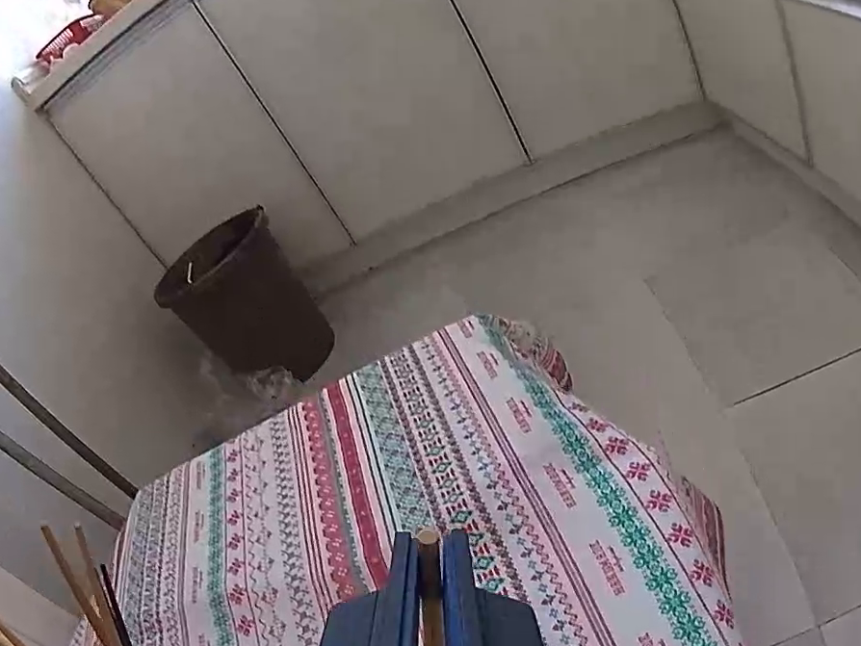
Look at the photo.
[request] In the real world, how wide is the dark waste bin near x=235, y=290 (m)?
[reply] 0.212m
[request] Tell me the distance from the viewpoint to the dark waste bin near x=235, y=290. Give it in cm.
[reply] 96.0cm
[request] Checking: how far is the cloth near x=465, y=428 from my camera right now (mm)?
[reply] 456mm
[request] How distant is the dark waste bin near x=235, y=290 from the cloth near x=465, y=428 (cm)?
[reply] 65.5cm
